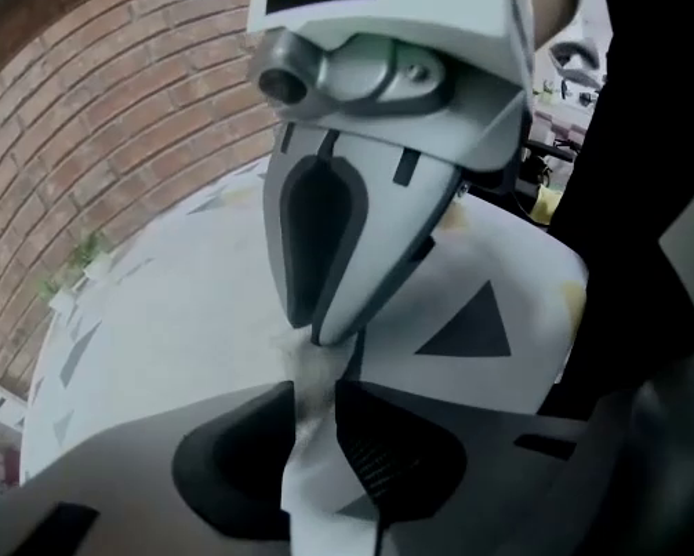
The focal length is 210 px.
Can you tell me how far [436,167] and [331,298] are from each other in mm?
74

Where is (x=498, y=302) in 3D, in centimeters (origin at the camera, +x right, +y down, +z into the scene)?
(10.4, 1.6, 12.8)

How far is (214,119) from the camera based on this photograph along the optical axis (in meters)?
0.333

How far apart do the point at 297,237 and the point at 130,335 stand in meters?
0.227

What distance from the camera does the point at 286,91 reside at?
72 mm

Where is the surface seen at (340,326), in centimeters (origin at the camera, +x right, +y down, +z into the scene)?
(-0.3, 2.5, 10.8)

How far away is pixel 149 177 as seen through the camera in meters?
0.306

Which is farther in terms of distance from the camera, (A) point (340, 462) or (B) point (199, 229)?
(B) point (199, 229)

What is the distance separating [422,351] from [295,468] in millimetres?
96

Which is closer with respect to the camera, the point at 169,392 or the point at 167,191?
the point at 169,392

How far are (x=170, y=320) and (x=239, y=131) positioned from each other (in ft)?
1.477

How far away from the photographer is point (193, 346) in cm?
13.8

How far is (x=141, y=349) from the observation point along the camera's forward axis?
5.50 inches

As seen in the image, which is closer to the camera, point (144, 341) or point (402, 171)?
point (402, 171)

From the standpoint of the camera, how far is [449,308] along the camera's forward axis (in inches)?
5.22

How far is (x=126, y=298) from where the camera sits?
7.67 inches

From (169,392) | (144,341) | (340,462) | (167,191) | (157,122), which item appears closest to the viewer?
(340,462)

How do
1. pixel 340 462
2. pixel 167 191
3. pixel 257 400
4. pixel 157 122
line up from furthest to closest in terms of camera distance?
pixel 167 191
pixel 157 122
pixel 340 462
pixel 257 400

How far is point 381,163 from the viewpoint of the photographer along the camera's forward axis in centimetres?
8.1

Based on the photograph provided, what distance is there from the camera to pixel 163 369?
125 mm

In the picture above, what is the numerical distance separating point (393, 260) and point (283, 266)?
0.212ft

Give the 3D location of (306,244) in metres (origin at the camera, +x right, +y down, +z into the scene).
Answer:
(-0.024, -0.020, 0.121)

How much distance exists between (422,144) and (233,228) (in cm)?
25.4
